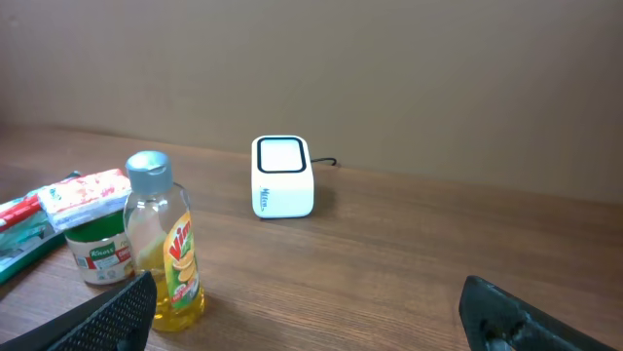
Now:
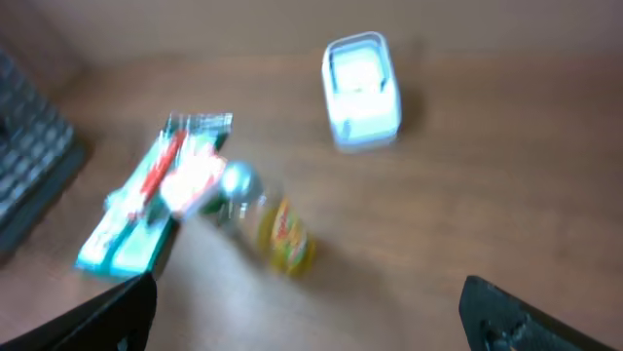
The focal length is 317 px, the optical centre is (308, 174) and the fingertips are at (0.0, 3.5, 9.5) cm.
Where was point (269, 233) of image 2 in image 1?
[160, 243]
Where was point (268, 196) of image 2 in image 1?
[171, 199]
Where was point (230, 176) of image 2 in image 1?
[142, 156]
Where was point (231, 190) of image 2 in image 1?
[138, 167]
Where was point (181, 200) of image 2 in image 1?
[63, 203]
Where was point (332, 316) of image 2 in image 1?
out of view
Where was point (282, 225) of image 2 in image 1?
[177, 242]
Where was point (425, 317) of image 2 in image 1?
out of view
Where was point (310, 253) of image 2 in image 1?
[198, 305]
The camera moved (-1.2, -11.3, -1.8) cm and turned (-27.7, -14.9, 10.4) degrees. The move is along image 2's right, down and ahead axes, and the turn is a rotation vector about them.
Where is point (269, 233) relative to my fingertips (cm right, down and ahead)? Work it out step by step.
Same point in image 1: (160, 243)
Lens distortion: small
With the camera's turn undone = (160, 243) rotated by (27.7, 14.9, -10.4) degrees = (252, 104)
Disparity in y = 104 - 233 = -129 px
Pixels from centre = 104 - 174 = -70 px
Depth = (focal length * move down - pixels from centre * move ahead) / disparity = (317 * (-11.3) - (-70) * (-1.8)) / (-129) = (-3582.1 - 126) / (-129) = -3708.1 / (-129) = 28.7 cm
Right of the camera = (x - centre x) * depth / focal length = (269 - 308) * 28.7 / 317 = -3.5 cm
Down from the camera = (y - centre y) * depth / focal length = (233 - 174) * 28.7 / 317 = 5.3 cm
Offset = (right, down, depth) - fingertips = (-3.5, 5.3, 28.7) - (0.0, 3.5, 9.5) = (-3.5, 1.8, 19.2) cm
Is that point where the fingertips would close? no
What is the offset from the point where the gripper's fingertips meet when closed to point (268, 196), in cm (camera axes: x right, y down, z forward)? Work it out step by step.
Same point in image 1: (171, 199)
Lens distortion: small
With the camera's turn undone = (171, 199) rotated by (27.7, 14.9, -10.4) degrees = (249, 60)
Disparity in y = 60 - 196 = -136 px
Pixels from centre = 60 - 174 = -114 px
Depth = (focal length * move down - pixels from centre * move ahead) / disparity = (317 * (-11.3) - (-114) * (-1.8)) / (-136) = (-3582.1 - 205.2) / (-136) = -3787.3 / (-136) = 27.8 cm
Right of the camera = (x - centre x) * depth / focal length = (268 - 308) * 27.8 / 317 = -3.5 cm
Down from the camera = (y - centre y) * depth / focal length = (196 - 174) * 27.8 / 317 = 1.9 cm
Offset = (right, down, depth) - fingertips = (-3.5, 1.9, 27.8) - (0.0, 3.5, 9.5) = (-3.5, -1.6, 18.3) cm
Is that point where the fingertips would close? no
